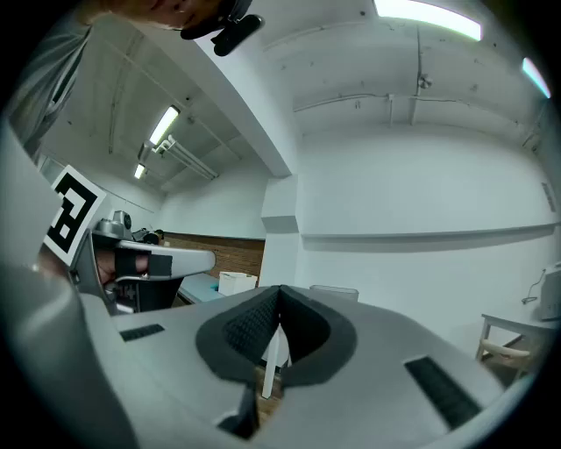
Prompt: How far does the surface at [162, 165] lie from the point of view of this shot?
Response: Roughly 2891 millimetres.

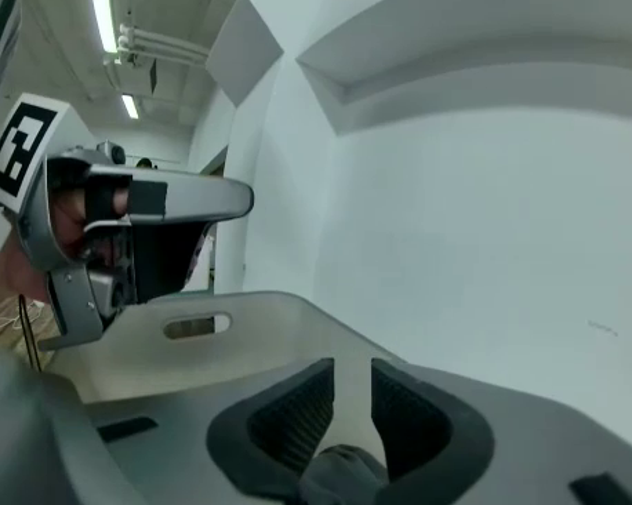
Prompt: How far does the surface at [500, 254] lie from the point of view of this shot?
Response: Roughly 222 millimetres.

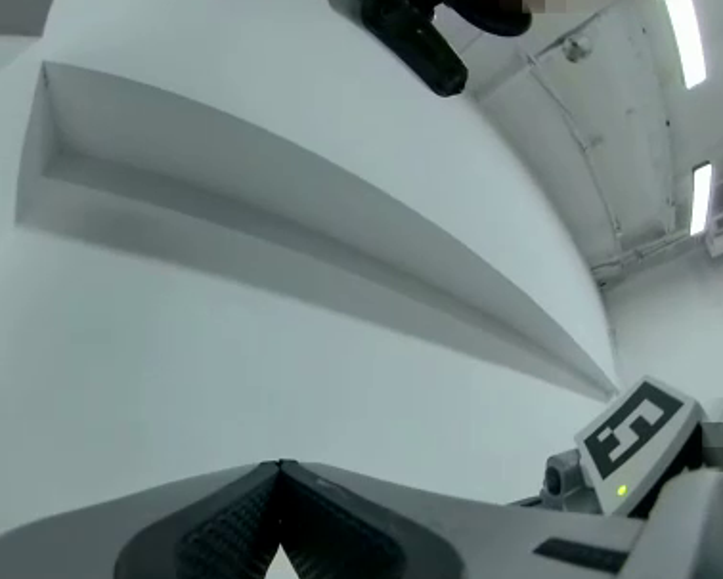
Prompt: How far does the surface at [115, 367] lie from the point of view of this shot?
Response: Roughly 252 millimetres.

